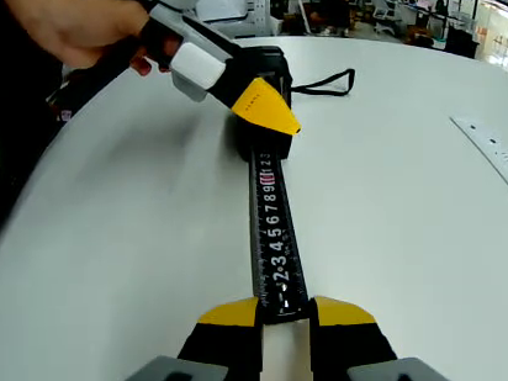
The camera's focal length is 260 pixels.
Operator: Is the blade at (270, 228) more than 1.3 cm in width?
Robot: Yes.
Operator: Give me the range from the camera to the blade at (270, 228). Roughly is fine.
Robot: 0.15 m.
